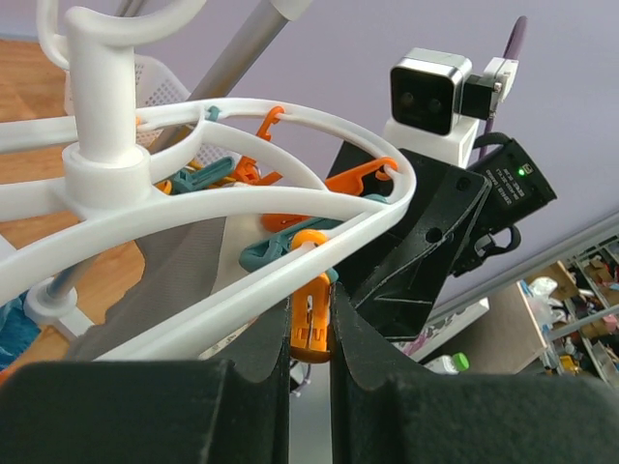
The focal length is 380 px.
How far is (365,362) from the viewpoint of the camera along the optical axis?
0.073m

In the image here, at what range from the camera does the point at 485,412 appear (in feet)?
0.103

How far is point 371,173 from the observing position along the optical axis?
0.653ft

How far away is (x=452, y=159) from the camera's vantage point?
0.225 m

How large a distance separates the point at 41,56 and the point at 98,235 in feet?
2.729

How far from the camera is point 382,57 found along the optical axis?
748 mm

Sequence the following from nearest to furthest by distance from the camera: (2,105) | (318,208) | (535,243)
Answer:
(318,208) → (2,105) → (535,243)

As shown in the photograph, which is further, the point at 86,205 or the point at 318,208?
the point at 318,208

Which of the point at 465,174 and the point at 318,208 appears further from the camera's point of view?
the point at 465,174

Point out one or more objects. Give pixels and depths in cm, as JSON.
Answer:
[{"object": "orange clip", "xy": [309, 333], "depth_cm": 12.1}]

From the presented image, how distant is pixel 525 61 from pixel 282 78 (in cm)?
47.4

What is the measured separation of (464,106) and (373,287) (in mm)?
120

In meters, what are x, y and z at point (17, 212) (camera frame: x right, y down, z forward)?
(-0.105, -0.008, 0.131)

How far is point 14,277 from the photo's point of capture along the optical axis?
0.104 m

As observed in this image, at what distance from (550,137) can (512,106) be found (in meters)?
0.088

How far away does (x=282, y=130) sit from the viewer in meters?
0.878

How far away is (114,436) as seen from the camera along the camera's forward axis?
30mm

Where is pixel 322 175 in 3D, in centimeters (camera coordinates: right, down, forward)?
(1.5, -13.9, 88.9)
